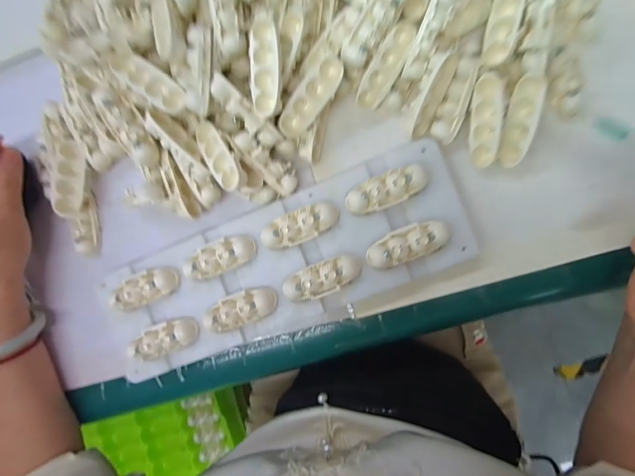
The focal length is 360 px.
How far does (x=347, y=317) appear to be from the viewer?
0.30 meters

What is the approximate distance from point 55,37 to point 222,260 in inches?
9.39

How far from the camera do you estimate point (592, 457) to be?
31.2cm

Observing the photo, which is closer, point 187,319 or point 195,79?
point 195,79

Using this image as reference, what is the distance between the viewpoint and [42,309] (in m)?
0.35

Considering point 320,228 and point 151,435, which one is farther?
point 151,435

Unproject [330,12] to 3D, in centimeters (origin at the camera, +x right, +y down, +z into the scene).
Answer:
(1.0, -16.9, 26.8)

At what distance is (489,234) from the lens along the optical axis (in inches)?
11.38

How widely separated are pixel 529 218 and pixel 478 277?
62 mm

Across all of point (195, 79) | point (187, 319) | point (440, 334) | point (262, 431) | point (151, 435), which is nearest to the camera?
point (195, 79)

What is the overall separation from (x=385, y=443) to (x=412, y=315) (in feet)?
0.34

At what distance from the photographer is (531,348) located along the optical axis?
3.374 ft

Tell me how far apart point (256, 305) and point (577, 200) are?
0.27m

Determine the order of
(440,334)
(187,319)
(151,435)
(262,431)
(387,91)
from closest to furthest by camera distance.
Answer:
(387,91) → (187,319) → (262,431) → (440,334) → (151,435)

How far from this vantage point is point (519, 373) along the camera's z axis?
1044 millimetres

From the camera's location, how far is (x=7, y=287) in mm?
309

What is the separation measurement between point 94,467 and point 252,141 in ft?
1.10

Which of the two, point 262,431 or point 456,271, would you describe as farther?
point 262,431

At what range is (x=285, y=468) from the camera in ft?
0.94

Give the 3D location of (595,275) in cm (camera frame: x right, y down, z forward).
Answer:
(22.5, 3.0, 28.3)

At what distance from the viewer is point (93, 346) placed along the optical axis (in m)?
0.35

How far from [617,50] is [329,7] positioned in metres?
0.25

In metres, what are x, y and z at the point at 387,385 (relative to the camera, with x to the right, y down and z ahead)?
(0.085, 0.176, 0.425)
